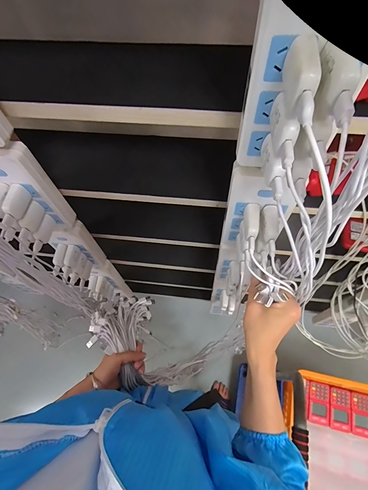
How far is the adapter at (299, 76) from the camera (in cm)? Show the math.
Edge pixels: (295, 38), (295, 116)
Real size ≈ 5.7 cm
Size in pixels = 116 − 38 = 78 px
Focal length ≈ 260 px
Depth = focal length × real size / size in pixels = 260 × 5.7 / 78 = 19.0 cm
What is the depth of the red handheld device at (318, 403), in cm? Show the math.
Edge pixels: (319, 383), (318, 424)
Real size ≈ 14.6 cm
Size in pixels = √((319 − 318)² + (424 − 383)²) = 41 px
Depth = focal length × real size / size in pixels = 260 × 14.6 / 41 = 92.6 cm
